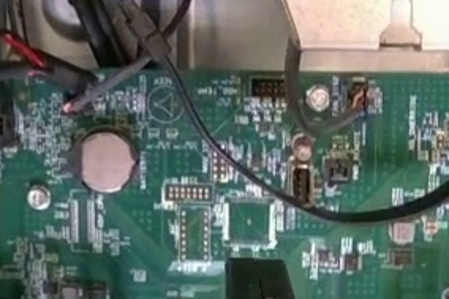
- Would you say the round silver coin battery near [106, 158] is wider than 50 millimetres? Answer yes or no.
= No
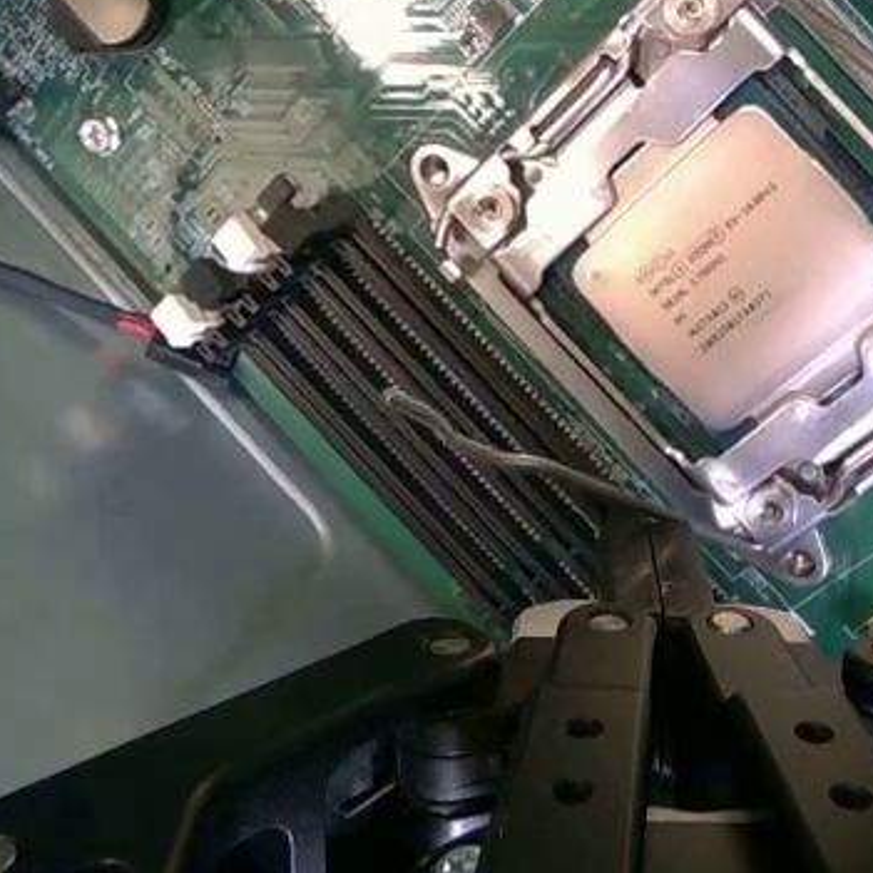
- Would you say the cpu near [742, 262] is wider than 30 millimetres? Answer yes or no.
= Yes
